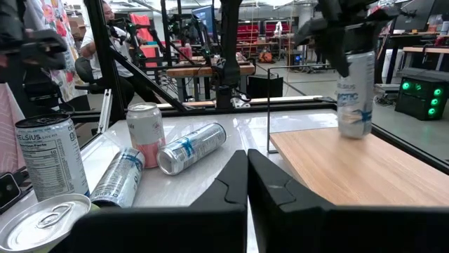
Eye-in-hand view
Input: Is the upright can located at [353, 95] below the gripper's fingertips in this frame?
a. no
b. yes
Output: a
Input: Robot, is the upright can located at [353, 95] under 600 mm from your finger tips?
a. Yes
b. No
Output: a
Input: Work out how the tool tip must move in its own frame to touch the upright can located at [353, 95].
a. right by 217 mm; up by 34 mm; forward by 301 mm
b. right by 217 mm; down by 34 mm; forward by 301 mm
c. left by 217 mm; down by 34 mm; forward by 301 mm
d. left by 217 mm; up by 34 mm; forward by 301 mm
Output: b
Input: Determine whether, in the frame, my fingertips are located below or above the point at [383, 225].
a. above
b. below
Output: a
